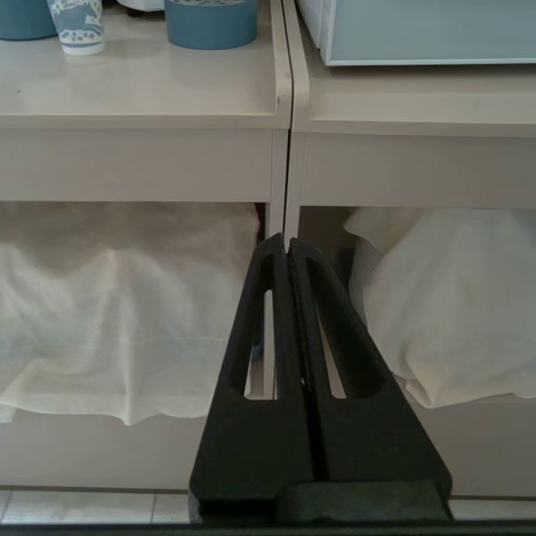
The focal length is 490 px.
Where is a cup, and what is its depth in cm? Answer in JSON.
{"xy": [77, 47], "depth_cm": 57.4}
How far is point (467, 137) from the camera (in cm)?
46.5
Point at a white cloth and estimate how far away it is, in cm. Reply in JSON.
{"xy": [47, 307], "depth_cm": 76.7}
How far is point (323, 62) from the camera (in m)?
0.522
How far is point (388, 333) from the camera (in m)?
0.779
